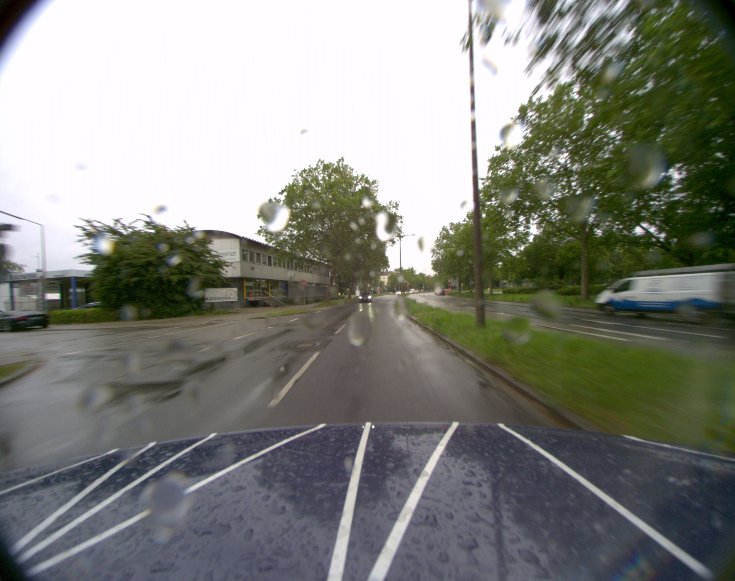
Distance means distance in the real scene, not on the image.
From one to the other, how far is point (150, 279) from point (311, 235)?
1393cm

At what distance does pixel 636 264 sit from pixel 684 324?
59146mm

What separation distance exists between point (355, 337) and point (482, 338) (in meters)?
4.27

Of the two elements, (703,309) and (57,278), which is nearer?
(703,309)

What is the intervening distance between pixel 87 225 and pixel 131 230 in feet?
8.57

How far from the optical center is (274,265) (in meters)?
38.9

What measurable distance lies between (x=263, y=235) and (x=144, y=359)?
24.9 meters

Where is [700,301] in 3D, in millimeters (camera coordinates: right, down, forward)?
(12262, 312, 9548)

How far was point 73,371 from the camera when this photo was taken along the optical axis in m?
5.98

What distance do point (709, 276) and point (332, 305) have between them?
87.5 feet

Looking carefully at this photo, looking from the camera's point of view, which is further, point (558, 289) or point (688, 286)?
point (558, 289)

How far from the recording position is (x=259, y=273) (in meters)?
35.0

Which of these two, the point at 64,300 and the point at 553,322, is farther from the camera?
the point at 64,300

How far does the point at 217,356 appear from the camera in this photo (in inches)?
281

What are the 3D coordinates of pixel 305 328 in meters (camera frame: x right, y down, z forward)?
(-3.06, 1.69, 12.47)

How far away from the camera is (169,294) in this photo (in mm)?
20635

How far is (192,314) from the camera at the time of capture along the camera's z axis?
22.0 metres

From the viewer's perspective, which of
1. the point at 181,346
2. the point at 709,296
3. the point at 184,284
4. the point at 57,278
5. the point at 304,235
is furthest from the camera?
the point at 57,278

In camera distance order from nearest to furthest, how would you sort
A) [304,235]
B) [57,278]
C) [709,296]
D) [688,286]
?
[709,296] < [688,286] < [304,235] < [57,278]

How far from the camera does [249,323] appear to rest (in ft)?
50.7

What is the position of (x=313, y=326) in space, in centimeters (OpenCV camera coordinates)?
(-282, 166, 1305)

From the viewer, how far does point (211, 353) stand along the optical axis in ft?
24.4

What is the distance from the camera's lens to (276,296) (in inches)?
1612
